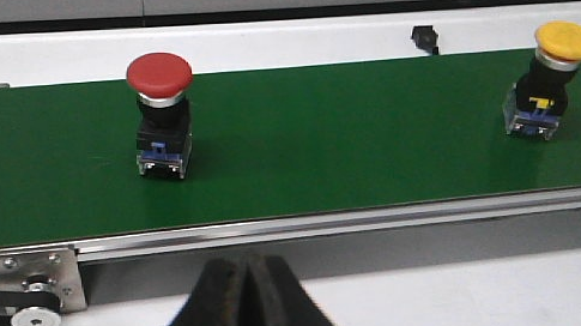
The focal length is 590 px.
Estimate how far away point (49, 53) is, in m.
0.586
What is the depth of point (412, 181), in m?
0.383
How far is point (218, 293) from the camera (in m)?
0.101
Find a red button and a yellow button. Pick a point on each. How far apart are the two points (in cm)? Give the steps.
Red button: at (157, 74), depth: about 33.3 cm
Yellow button: at (567, 41), depth: about 36.5 cm
Difference in the image plane: about 24.9 cm
Depth difference = 36.5 - 33.3 = 3.2 cm
Distance = sqrt(difference in the image plane^2 + depth difference^2) = sqrt(24.9^2 + 3.2^2) = 25.1 cm
